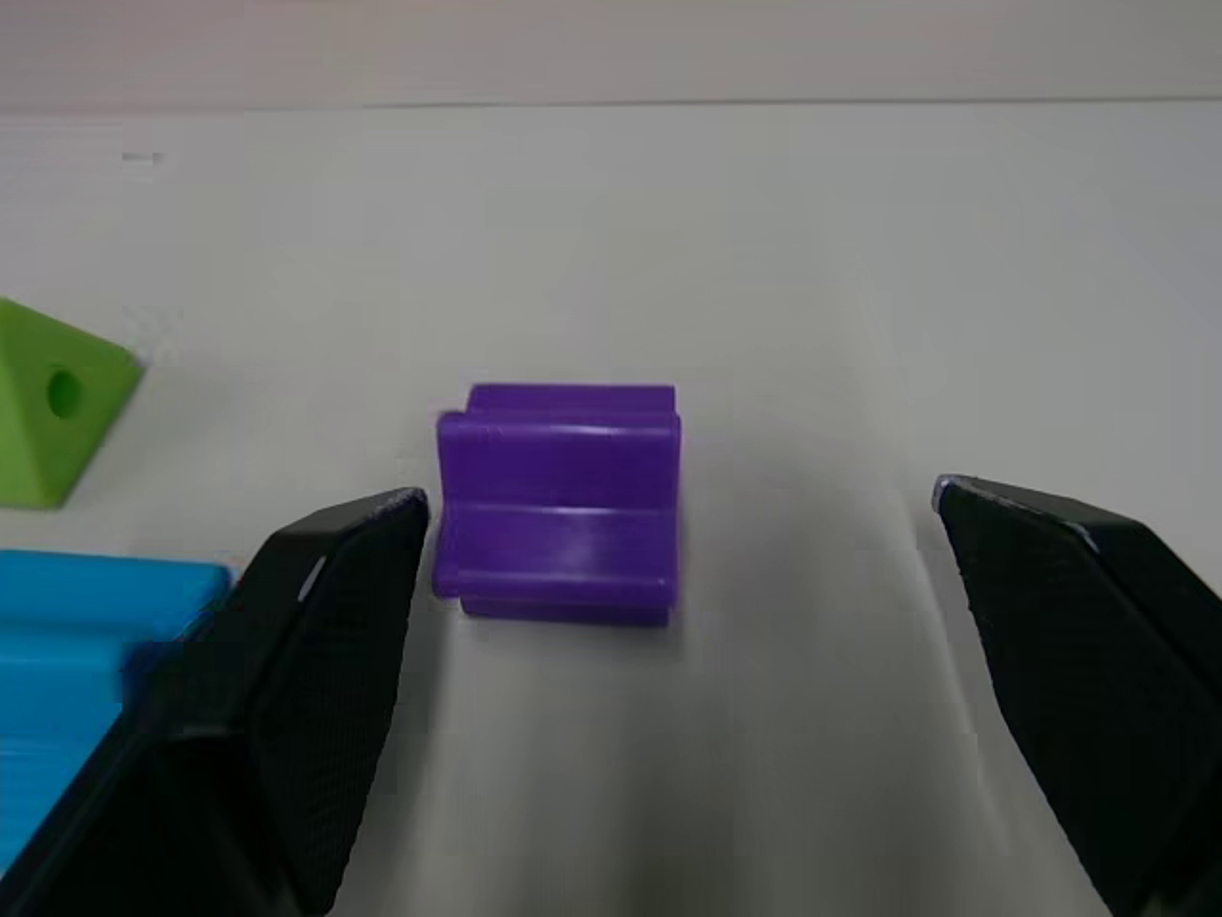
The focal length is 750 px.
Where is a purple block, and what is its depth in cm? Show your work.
Location: (558, 472)
Opposite edges: (555, 620), (558, 387)
Size in the image = √((558 − 555)² + (620 − 387)²) = 233 px
Actual size ≈ 3.0 cm
Depth = focal length × actual size / size in the image = 750 × 3.0 / 233 = 9.7 cm
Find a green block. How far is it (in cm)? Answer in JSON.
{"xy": [69, 381], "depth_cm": 11.6}
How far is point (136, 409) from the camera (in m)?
0.127
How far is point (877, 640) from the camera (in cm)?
9.8
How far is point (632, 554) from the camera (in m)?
0.089
